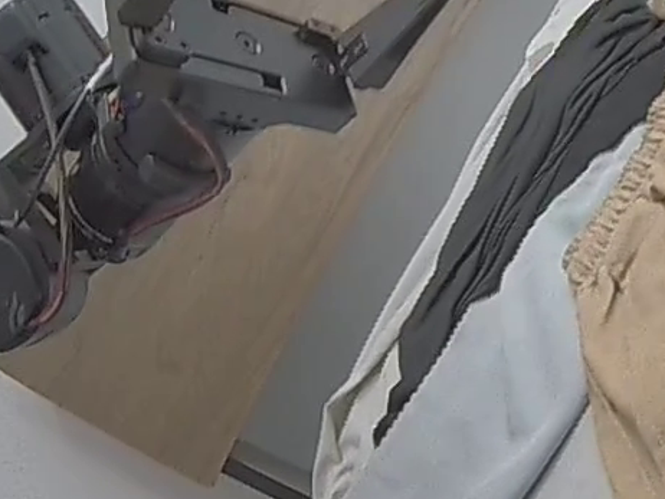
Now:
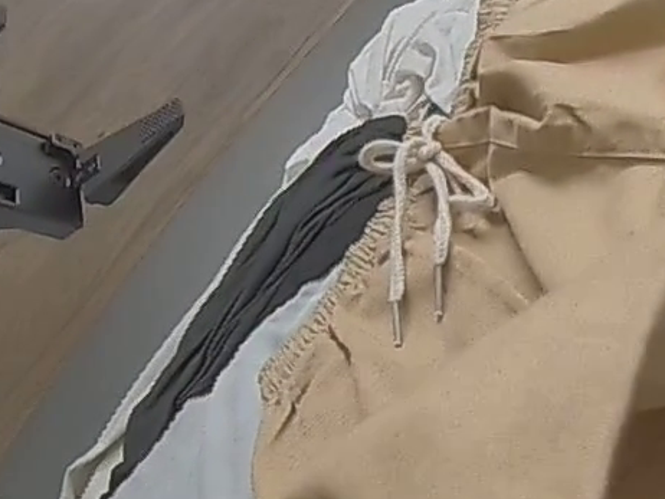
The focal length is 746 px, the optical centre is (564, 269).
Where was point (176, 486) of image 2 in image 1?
[475, 395]
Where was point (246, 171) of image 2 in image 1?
[466, 86]
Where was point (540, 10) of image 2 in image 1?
out of view
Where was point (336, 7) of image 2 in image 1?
out of view
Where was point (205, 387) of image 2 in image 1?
[489, 287]
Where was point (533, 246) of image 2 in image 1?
out of view
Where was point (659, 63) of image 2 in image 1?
out of view
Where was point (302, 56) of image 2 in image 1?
out of view
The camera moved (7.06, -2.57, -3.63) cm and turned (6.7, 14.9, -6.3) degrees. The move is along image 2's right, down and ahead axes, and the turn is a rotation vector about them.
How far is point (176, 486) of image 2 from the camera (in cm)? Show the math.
In image 1: (475, 395)
Lens distortion: too large to triangulate
Depth by eye ≈ 40.3 cm
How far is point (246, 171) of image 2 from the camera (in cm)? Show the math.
In image 1: (466, 86)
Lens distortion: too large to triangulate
Depth by eye ≈ 98.2 cm
